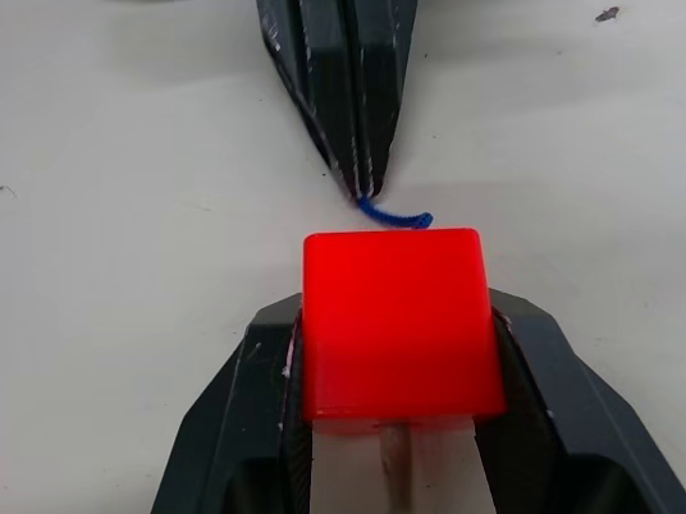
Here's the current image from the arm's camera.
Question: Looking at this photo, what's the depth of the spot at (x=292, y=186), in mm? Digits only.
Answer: 117

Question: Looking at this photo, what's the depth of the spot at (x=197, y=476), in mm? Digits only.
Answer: 58

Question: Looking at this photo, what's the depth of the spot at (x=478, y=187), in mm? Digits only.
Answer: 114

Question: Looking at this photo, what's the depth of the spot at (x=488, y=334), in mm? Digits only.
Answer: 74

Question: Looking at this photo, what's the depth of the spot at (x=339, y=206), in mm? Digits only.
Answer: 116

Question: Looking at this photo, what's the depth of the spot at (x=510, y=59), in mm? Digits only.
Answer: 128

